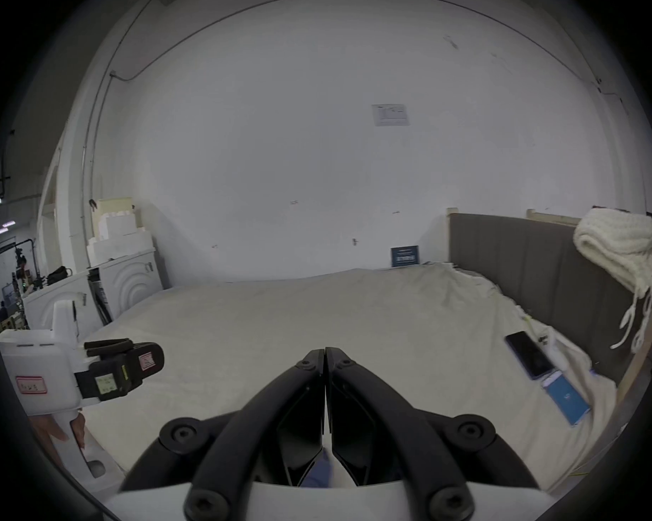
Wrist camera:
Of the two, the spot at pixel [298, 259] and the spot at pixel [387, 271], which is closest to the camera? the spot at pixel [387, 271]
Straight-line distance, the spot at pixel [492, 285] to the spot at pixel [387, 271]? 57.6cm
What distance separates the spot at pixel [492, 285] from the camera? 59.1cm
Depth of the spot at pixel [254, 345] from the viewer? 56.1cm
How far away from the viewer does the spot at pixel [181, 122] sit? 111.1cm
